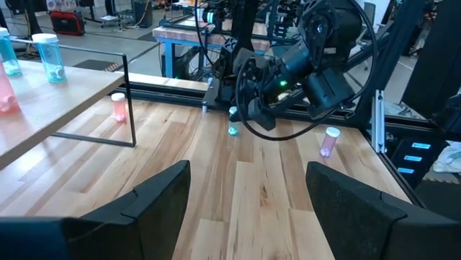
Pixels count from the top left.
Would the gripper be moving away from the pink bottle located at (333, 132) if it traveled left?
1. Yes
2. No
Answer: 1
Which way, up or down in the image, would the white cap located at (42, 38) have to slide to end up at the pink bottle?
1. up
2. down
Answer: 2
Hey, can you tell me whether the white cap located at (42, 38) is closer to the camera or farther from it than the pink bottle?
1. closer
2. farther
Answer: 1
